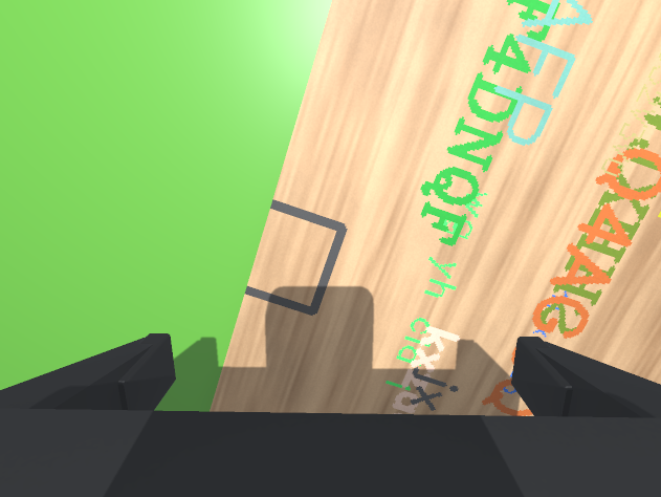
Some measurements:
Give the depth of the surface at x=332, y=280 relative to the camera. 6.1 inches.
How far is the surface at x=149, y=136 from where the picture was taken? 5.7 inches.
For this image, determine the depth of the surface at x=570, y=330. 6.2 inches.
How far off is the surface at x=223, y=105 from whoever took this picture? 5.6 inches.
